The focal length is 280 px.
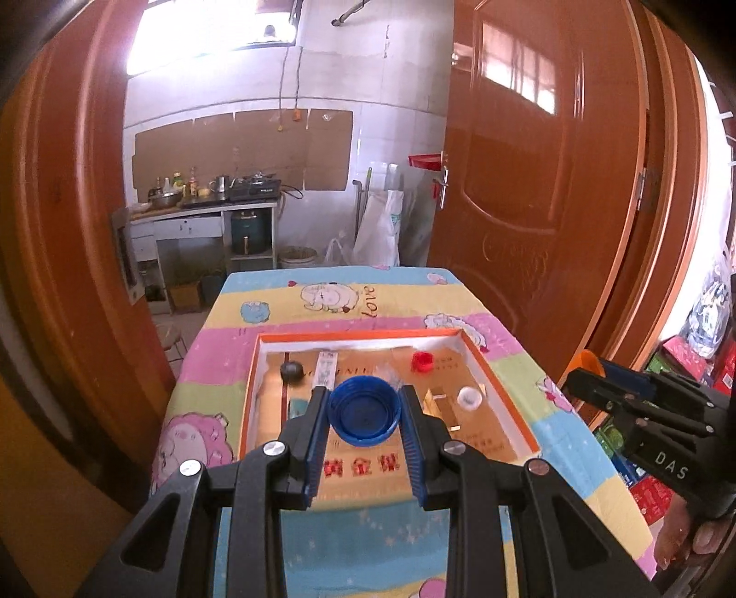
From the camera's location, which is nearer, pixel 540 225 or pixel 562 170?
pixel 562 170

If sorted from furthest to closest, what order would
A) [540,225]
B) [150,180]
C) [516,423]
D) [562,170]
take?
[150,180] → [540,225] → [562,170] → [516,423]

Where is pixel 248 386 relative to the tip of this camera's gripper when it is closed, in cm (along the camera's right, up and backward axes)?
(-12.7, -3.6, -15.4)

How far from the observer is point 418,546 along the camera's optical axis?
0.604ft

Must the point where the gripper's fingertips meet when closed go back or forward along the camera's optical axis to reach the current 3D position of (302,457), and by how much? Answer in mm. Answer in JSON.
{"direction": "back", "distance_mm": 59}

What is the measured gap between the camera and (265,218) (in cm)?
163.5

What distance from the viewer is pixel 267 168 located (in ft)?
5.924

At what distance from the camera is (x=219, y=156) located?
1.645 meters

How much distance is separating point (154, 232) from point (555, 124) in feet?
6.749

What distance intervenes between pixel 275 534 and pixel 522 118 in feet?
3.107

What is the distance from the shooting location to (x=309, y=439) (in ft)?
0.263

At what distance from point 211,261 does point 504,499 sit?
84.92 inches

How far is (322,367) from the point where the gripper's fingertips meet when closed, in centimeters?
22.5

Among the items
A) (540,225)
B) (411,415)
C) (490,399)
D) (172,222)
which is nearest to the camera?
(411,415)

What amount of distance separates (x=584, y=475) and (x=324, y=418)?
0.348m

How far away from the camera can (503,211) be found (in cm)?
75.6

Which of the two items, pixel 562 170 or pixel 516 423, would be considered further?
pixel 562 170

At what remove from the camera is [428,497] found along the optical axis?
0.062 m

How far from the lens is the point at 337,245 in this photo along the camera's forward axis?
1466 millimetres

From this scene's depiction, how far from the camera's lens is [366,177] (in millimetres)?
2032

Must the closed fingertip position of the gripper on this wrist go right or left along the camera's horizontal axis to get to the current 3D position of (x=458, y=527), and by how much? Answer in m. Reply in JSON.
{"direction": "right", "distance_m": 0.021}

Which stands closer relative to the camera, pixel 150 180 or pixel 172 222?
pixel 172 222

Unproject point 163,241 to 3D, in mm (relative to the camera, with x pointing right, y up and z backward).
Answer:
(-1361, 541, -1496)

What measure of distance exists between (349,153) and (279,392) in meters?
2.088

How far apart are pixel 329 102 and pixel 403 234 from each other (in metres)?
1.191

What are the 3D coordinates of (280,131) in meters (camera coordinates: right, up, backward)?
(-0.626, 1.403, -1.673)

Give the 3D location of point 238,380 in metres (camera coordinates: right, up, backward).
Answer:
(-0.162, -0.076, -0.331)
